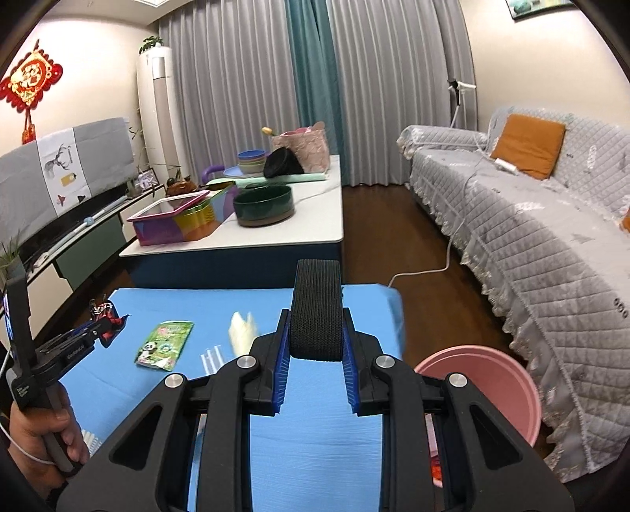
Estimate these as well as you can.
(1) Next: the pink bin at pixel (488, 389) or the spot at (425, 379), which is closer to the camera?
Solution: the spot at (425, 379)
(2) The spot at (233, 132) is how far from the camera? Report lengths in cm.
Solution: 200 centimetres
